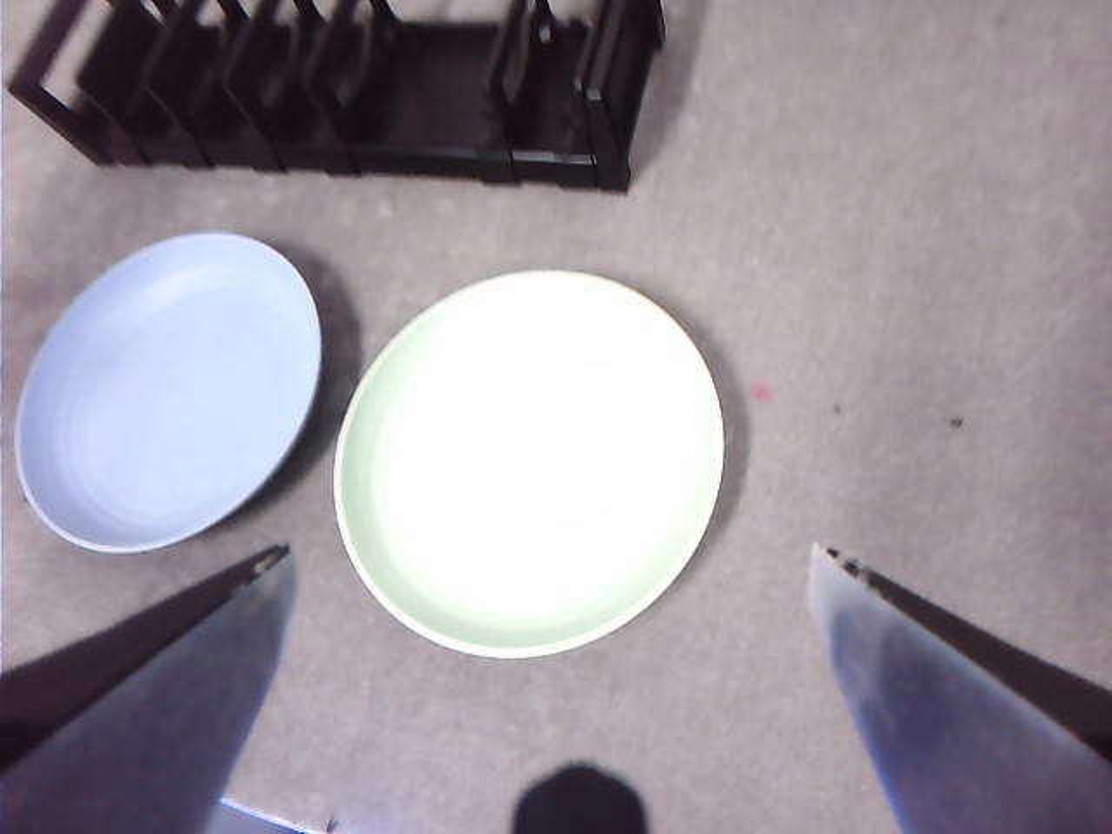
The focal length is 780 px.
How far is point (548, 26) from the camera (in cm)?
49.5
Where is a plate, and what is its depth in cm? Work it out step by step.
Pixel: (530, 447)
Opposite edges: (336, 463), (721, 463)
Size in pixels = 721 - 336 = 385 px
True size ~ 20.2 cm
Distance = focal length * true size / size in pixels = 780 * 20.2 / 385 = 40.9 cm
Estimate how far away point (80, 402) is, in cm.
48.8
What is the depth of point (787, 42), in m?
0.471
